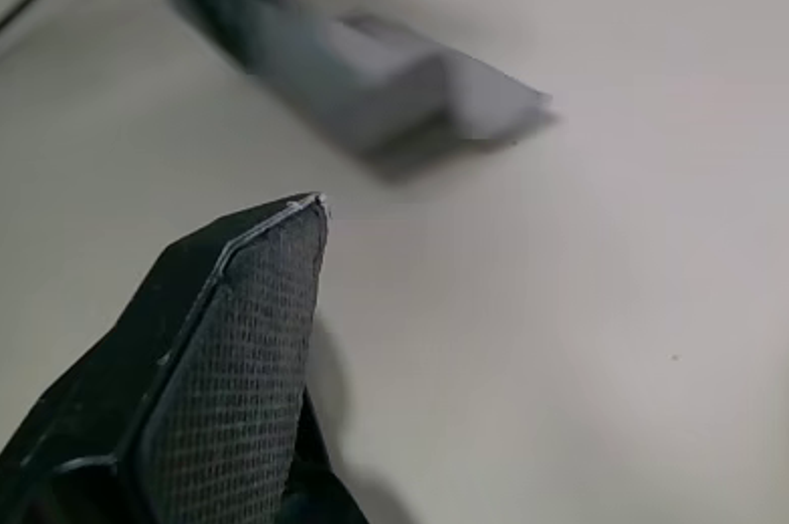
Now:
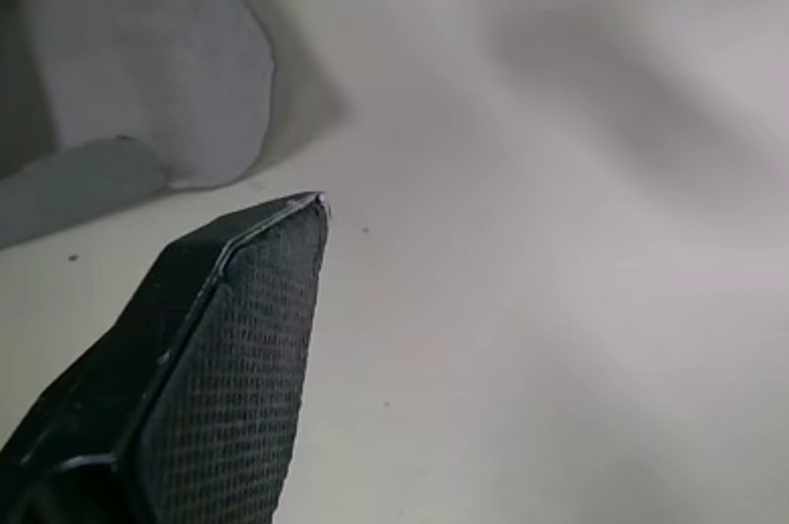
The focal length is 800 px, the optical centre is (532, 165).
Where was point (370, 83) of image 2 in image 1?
hidden
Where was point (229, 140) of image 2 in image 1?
hidden
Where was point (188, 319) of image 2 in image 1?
on the gripper
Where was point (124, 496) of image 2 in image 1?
on the gripper
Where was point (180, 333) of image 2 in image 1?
on the gripper
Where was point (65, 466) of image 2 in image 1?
on the gripper
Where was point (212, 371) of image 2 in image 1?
on the gripper
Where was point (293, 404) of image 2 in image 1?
on the gripper
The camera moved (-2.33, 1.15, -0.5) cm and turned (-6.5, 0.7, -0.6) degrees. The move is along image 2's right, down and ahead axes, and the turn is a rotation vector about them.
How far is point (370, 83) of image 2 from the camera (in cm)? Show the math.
In image 1: hidden, so can't triangulate
Depth ~ 32.7 cm
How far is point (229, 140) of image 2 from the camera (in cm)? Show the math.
In image 1: hidden, so can't triangulate
Depth ~ 29.5 cm
